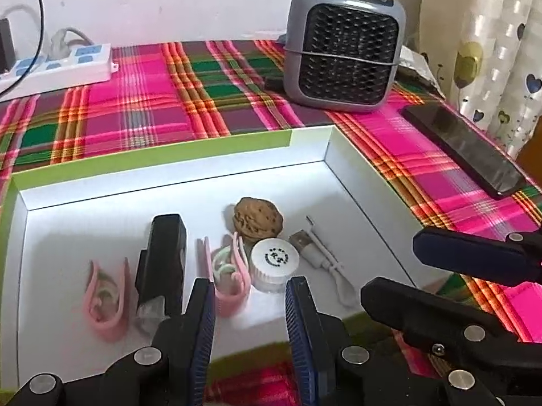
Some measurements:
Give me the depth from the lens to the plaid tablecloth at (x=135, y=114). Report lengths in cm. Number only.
32.6

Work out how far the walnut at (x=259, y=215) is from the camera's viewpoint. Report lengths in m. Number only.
0.202

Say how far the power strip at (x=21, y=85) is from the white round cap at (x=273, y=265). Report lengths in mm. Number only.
366

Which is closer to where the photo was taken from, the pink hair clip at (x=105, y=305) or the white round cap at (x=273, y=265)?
pink hair clip

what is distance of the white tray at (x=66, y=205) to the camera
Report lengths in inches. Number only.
8.9

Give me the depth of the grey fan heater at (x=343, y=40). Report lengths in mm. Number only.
305

